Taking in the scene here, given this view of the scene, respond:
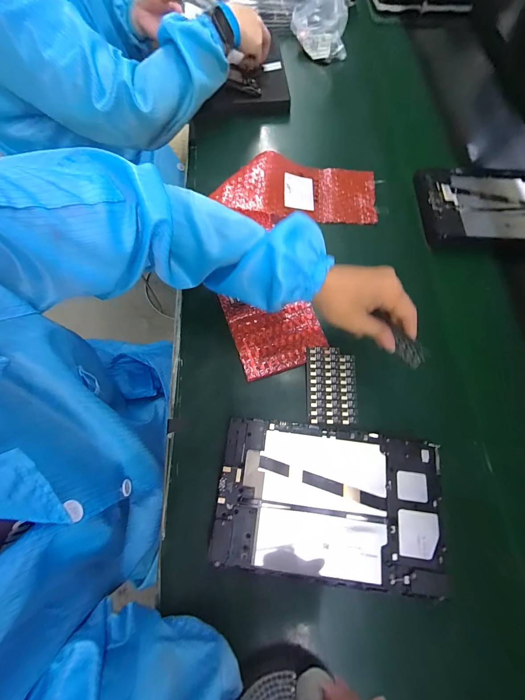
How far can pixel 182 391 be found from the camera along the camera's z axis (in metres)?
0.36

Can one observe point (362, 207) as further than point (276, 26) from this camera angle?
No

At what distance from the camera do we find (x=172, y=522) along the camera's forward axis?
0.30m

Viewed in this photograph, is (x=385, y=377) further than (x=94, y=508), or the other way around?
(x=385, y=377)

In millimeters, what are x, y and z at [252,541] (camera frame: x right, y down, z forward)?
(-10, 195, 280)

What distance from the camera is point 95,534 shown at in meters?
0.28

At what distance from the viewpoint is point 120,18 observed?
53.1 cm

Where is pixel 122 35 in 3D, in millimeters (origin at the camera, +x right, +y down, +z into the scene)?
(-279, -626, 546)

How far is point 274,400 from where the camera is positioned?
358mm

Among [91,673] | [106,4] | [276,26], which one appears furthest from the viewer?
[276,26]

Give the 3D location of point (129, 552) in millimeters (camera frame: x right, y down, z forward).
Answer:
(-180, 273, 369)

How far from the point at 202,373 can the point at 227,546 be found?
0.20m

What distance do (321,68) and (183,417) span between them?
0.80m

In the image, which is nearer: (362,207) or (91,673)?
(91,673)

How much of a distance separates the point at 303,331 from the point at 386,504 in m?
0.22

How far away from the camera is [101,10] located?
1.733 ft

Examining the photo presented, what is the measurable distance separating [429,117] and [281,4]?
1.350 feet

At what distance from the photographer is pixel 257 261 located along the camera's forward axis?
0.889 feet

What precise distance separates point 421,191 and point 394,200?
4.1 centimetres

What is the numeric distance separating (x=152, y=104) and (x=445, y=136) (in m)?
0.63

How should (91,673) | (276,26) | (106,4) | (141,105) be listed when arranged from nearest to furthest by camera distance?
(91,673), (141,105), (106,4), (276,26)

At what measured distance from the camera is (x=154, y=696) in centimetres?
21.2

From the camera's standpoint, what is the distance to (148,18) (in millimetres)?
523
